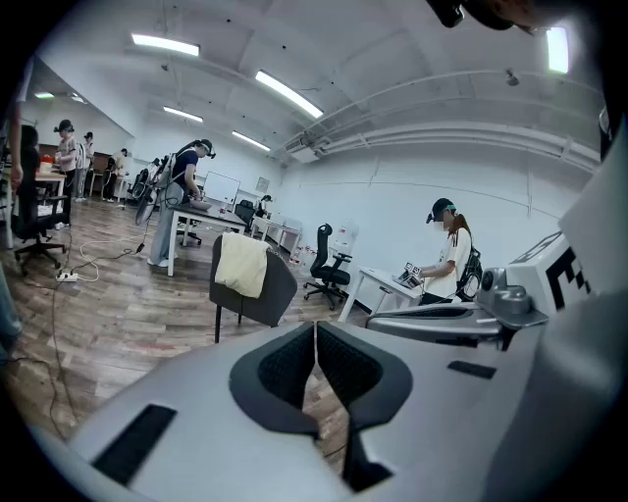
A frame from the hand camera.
### farther from camera: the spot at pixel (x=295, y=271) than the spot at pixel (x=208, y=204)?
yes

### For this image, determine the depth of the spot at pixel (x=266, y=152). Round it. Spell it out.
four hundred sixty-two centimetres

### Checking: how far is the spot at pixel (x=422, y=212) from my camera right now? Round it. Spell it out.
one hundred seventy-three centimetres

### Can you see whether the spot at pixel (x=270, y=217) or the spot at pixel (x=316, y=261) is farther from the camera?
the spot at pixel (x=270, y=217)

### Checking: how far is the spot at pixel (x=191, y=194) from my camera right now? Round it. Spell it out.
one hundred forty-four centimetres

### how far between the spot at pixel (x=422, y=212) and the spot at pixel (x=266, y=152)
Round it. Spell it out.
five hundred twenty-five centimetres

